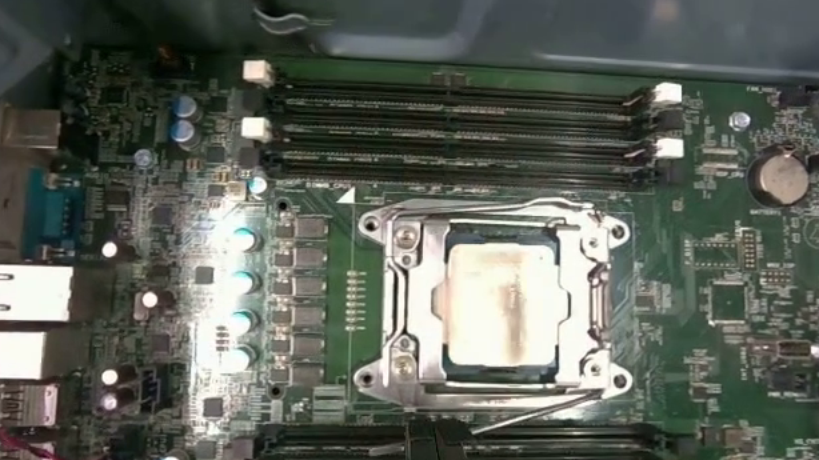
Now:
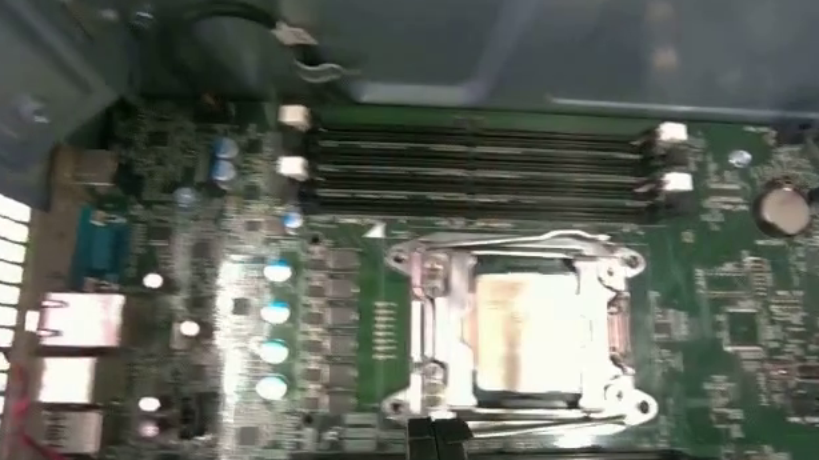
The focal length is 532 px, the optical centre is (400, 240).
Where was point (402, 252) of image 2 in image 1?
[374, 219]
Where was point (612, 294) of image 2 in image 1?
[594, 265]
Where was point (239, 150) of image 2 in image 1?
[199, 108]
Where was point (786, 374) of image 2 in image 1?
[769, 349]
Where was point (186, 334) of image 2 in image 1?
[146, 304]
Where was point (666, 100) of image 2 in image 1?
[664, 57]
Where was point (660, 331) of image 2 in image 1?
[642, 304]
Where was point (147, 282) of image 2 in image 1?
[103, 250]
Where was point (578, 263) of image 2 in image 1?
[559, 232]
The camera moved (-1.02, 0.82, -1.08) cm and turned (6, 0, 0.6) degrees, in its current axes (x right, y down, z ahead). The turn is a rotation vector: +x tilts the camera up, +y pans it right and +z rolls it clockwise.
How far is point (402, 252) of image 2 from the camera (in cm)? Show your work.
Match in image 1: (374, 219)
Lens distortion: small
With the camera's turn undone = (374, 219) rotated by (-6, 0, -0.6) degrees = (374, 275)
Shift in x = 374 - 402 = -28 px
Pixels from centre = 374 - 400 = -26 px
Depth = (focal length · move right - pixels from centre · move ahead) / shift = (532 · (-1.02) - (-26) · (-1.08)) / (-28) = (-542.64 - 28.08) / (-28) = -570.72 / (-28) = 20.4 cm
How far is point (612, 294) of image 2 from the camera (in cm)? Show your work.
Match in image 1: (594, 265)
Lens distortion: small
With the camera's turn undone = (594, 265) rotated by (-6, 0, -0.6) degrees = (597, 319)
Shift in y = 319 - 294 = 25 px
Pixels from centre = 319 - 240 = 79 px
Depth = (focal length · move down - pixels from centre · move ahead) / shift = (532 · 0.82 - 79 · (-1.08)) / 25 = (436.24 - (-85.32)) / 25 = 521.56 / 25 = 20.9 cm
